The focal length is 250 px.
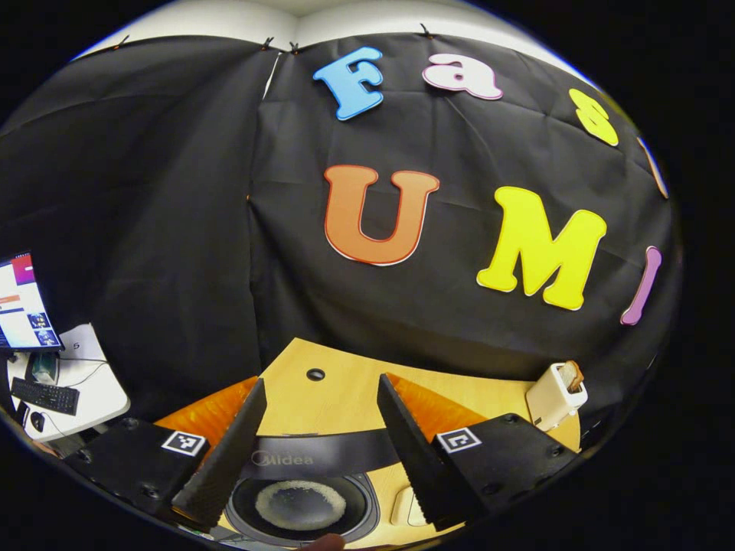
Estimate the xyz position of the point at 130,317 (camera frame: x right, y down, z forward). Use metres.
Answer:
(-0.763, 0.158, 0.500)

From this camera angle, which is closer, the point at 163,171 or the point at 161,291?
the point at 163,171

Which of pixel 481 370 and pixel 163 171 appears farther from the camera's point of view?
pixel 481 370

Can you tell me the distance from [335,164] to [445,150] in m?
0.310

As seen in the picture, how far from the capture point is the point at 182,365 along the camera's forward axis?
0.689m

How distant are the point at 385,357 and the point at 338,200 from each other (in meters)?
0.560

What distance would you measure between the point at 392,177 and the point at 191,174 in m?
0.581

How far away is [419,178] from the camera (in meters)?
0.560

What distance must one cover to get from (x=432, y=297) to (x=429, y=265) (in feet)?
0.306

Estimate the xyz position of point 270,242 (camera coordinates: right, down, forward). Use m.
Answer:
(-0.311, -0.122, 0.737)

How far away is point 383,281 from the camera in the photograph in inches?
25.90

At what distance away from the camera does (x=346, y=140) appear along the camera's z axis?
1.949ft

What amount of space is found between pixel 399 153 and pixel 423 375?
71.0cm

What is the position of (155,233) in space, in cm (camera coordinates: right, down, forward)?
(-61.2, -14.7, 50.1)

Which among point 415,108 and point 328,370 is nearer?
point 415,108

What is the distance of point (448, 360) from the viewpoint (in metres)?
0.671

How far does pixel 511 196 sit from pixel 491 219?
84 millimetres

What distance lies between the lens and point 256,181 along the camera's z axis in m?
0.677

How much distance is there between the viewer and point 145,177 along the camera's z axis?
40.7cm

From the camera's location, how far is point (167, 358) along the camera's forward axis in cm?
63.6

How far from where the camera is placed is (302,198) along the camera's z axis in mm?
673
